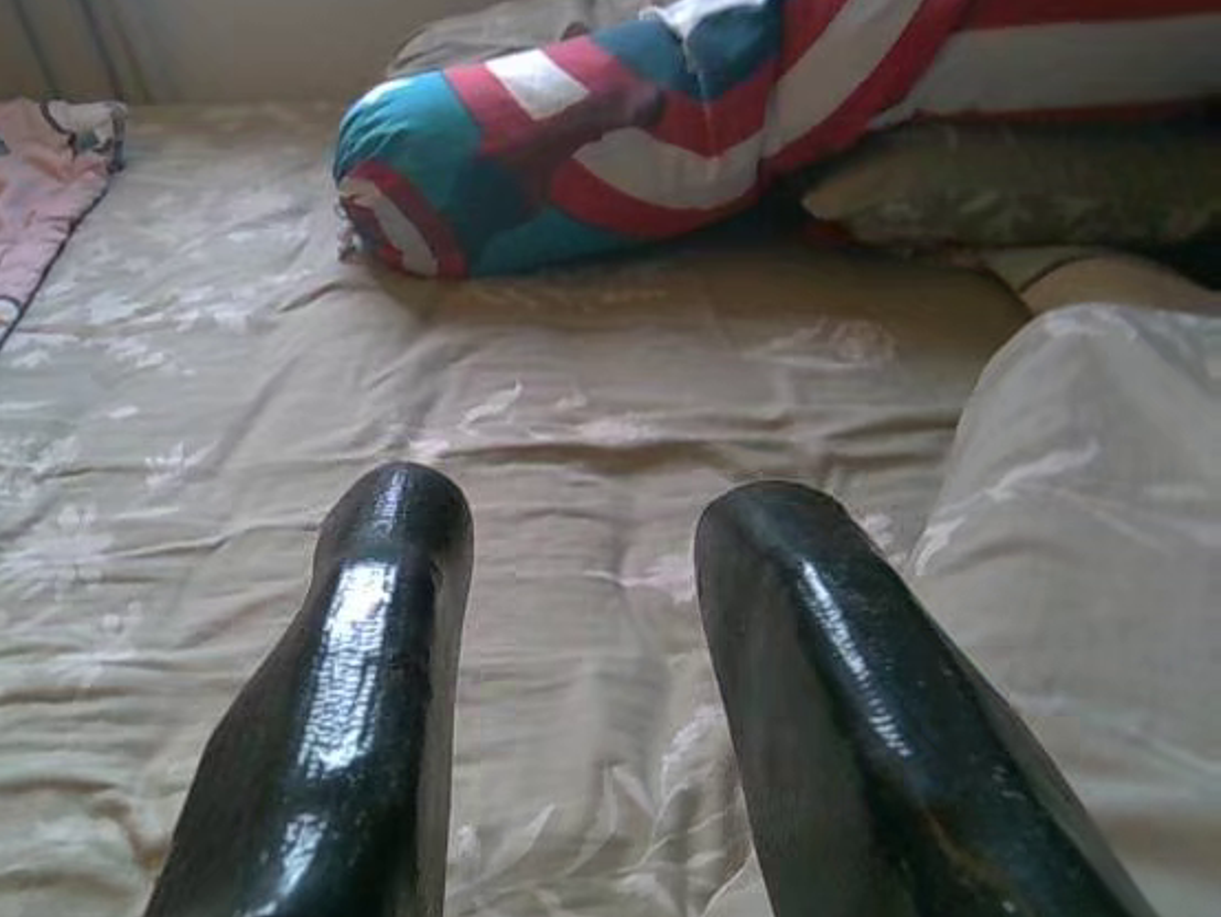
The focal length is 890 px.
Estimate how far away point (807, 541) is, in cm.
8.2
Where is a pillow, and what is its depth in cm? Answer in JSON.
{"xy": [935, 184], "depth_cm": 83.5}
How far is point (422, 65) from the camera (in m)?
1.083
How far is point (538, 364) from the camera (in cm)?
79.2
